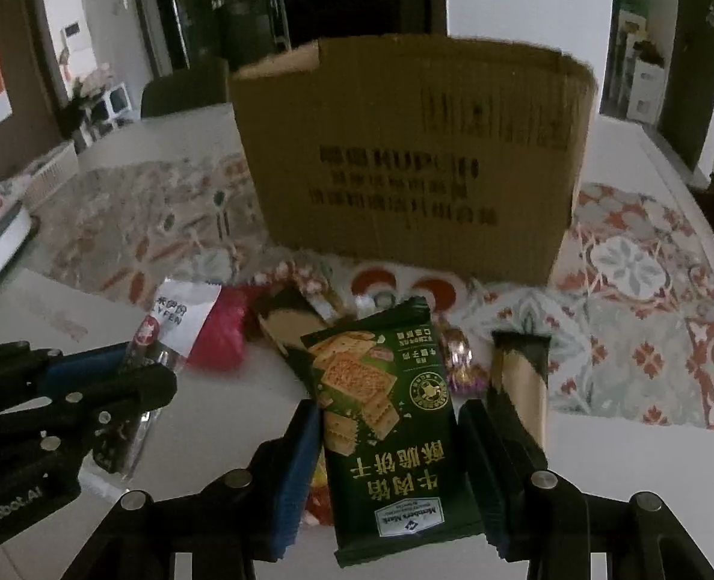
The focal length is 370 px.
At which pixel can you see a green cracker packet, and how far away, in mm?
[391, 436], 108 mm

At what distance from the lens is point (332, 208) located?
0.856 feet

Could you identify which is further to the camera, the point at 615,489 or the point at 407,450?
the point at 615,489

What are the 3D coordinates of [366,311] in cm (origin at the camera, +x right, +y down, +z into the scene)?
(0.6, 1.4, 24.1)

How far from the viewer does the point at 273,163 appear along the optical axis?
24.9 cm

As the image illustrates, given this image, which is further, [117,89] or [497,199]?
[117,89]

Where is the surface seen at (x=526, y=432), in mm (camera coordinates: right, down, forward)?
(86, 73, 166)

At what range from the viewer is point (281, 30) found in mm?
1350

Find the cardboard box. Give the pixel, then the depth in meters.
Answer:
(415, 153), 0.205 meters

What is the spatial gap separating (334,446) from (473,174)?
16.5 centimetres

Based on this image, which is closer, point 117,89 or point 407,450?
point 407,450

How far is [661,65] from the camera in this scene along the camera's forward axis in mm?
1943

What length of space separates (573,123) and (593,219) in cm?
18.2

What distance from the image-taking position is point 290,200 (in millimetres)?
270

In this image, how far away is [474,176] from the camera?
20.1cm

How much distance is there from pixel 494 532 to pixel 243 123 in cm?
26.1

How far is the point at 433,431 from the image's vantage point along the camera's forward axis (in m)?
0.107

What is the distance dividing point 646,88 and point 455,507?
3.656m

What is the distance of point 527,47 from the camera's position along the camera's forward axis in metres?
0.236

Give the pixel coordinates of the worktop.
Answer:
(691, 484)
